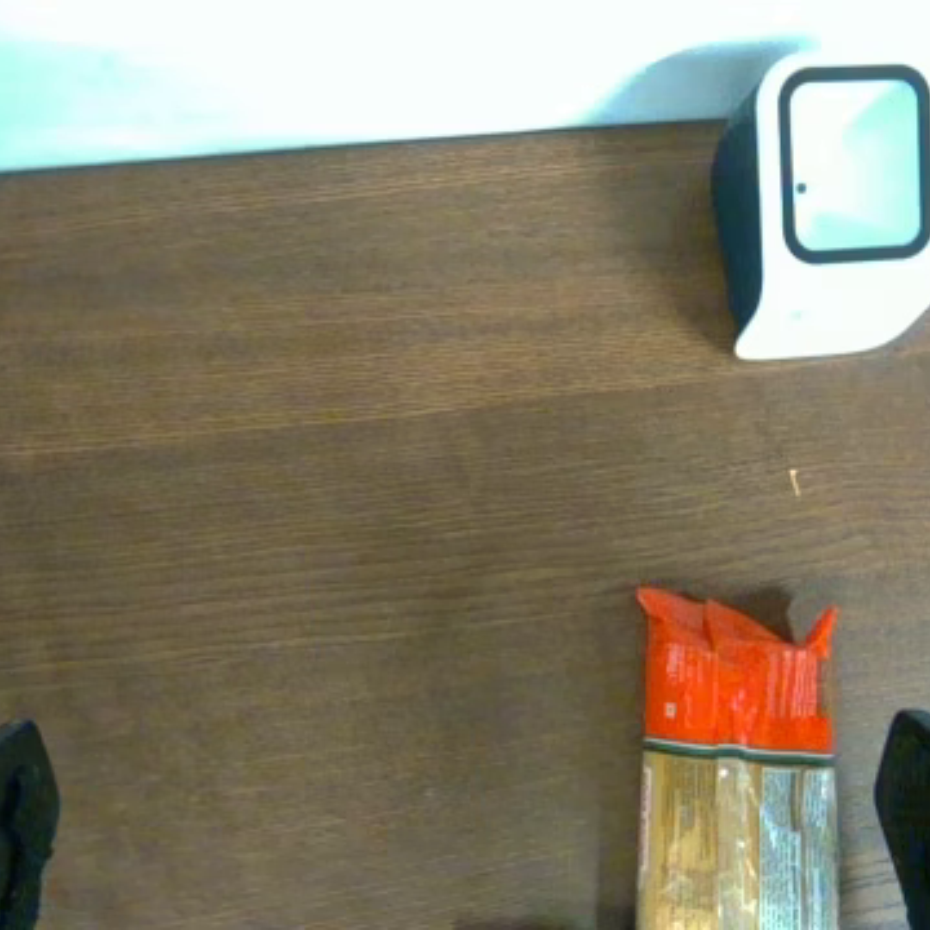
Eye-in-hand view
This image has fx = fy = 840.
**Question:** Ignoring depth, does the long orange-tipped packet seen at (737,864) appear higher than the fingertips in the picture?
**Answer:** No.

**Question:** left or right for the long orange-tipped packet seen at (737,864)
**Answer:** Hmm, right.

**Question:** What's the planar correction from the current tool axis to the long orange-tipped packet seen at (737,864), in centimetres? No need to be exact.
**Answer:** Go 11 centimetres to the right and 23 centimetres down.

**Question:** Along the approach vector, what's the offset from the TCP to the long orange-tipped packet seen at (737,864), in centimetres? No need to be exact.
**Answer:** Estimated 17 centimetres.

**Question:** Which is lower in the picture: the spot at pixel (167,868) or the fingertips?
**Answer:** The spot at pixel (167,868) is lower in the picture.

